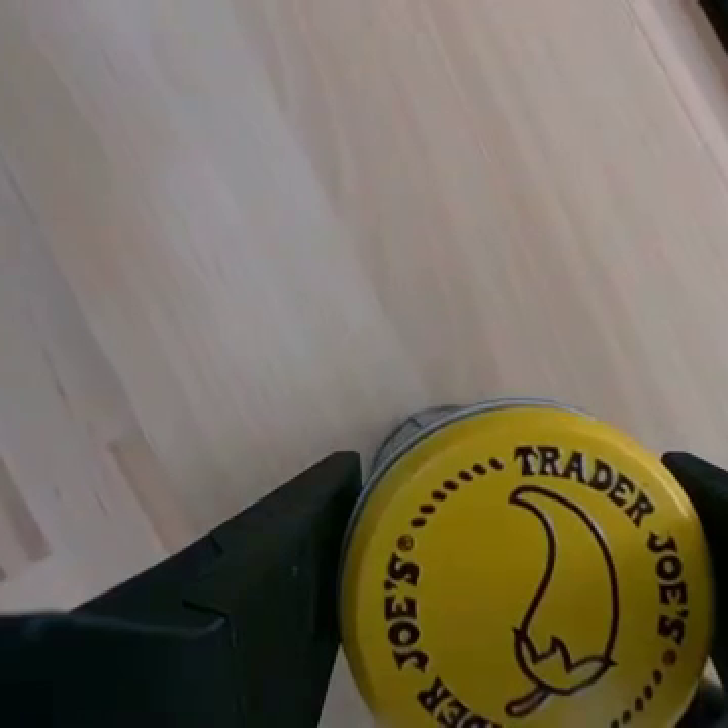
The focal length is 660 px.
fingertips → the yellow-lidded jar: 3.0 centimetres
